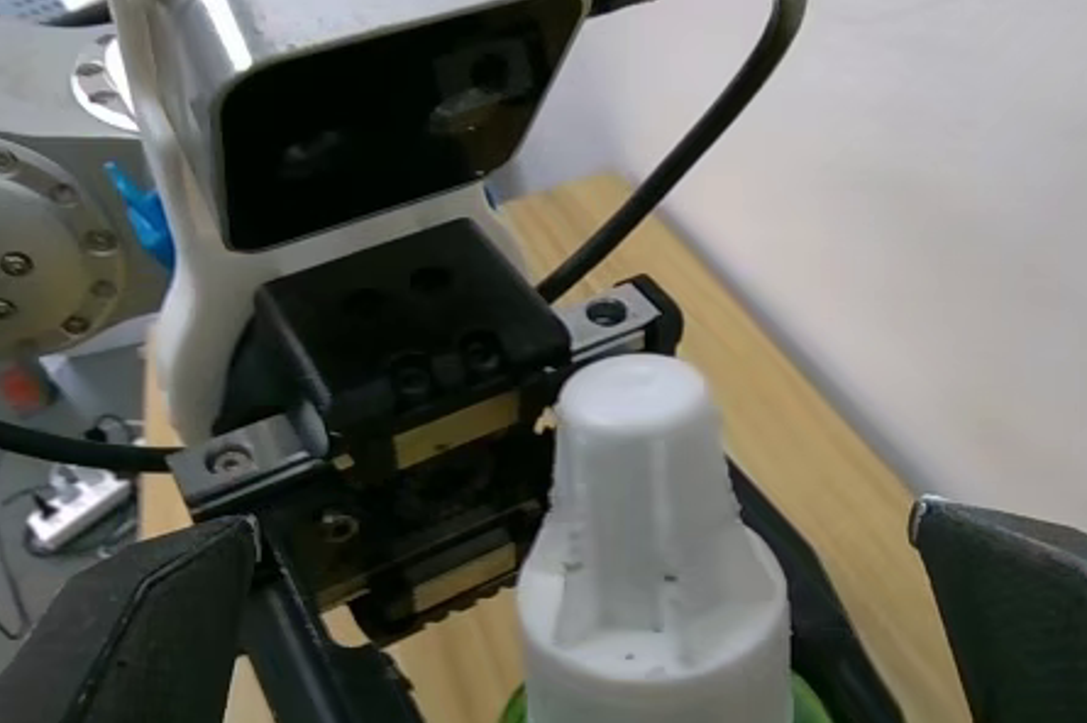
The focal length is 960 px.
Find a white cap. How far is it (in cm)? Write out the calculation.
Position in the image: (650, 597)
Opposite edges: (518, 599), (783, 574)
Apparent span = √((783 − 518)² + (599 − 574)²) = 266 px
Actual span ≈ 2.7 cm
Distance = focal length × actual span ÷ apparent span = 960 × 2.7 ÷ 266 = 9.7 cm
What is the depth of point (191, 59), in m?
0.091
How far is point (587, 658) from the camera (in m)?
0.093
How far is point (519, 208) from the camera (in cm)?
54.5
